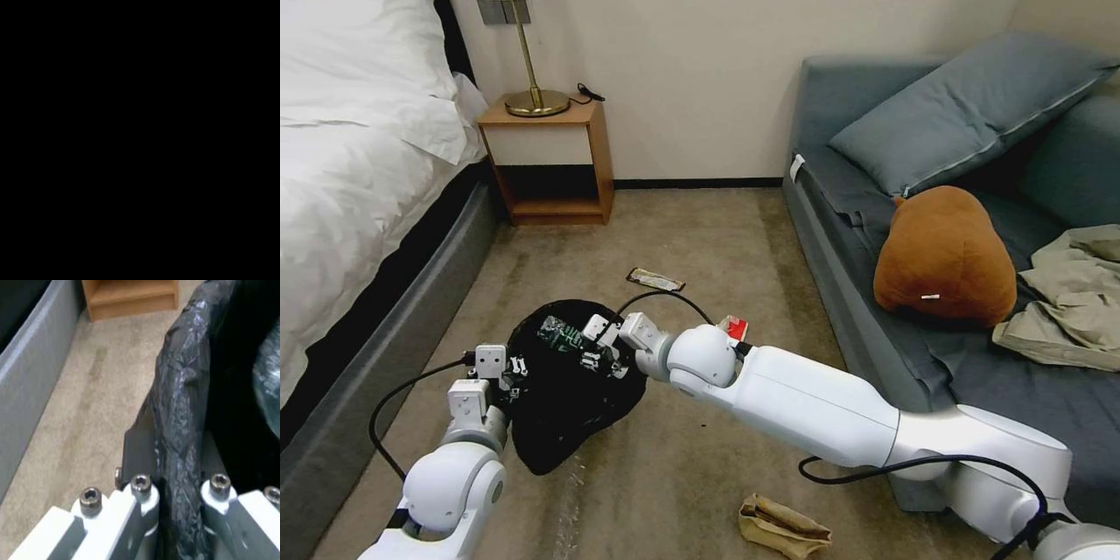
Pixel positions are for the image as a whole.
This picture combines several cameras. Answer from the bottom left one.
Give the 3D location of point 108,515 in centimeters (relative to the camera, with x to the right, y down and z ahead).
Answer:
(-1.0, 2.2, 7.8)

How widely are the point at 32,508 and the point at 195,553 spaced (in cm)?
58.0

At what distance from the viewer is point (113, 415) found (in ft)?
2.415

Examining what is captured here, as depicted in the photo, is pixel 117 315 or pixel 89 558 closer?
pixel 89 558

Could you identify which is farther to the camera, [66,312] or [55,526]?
[66,312]

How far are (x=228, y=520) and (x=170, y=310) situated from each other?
1.089 metres

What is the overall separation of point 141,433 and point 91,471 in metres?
0.531

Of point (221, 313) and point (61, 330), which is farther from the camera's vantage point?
point (61, 330)

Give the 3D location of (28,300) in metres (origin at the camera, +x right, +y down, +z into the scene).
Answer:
(-0.362, -0.289, 0.816)

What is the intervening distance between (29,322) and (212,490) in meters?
0.817

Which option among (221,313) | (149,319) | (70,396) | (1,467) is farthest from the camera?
(149,319)

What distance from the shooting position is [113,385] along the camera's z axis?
82.6 centimetres

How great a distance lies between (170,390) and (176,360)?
0.012 m

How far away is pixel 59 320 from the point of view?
3.051 ft

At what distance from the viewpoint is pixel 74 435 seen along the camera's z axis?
71.0 centimetres

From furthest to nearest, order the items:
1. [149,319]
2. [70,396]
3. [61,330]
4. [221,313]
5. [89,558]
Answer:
[149,319] > [61,330] > [70,396] > [221,313] > [89,558]

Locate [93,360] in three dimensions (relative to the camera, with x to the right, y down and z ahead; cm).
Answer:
(-17.3, -16.5, 94.2)

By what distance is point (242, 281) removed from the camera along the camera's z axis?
143 mm

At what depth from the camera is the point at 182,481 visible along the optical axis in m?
0.090

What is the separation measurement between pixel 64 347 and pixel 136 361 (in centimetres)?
28.7

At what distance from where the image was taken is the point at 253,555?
0.240 feet

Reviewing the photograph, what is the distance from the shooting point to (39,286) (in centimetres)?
89.5

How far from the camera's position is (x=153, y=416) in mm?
115
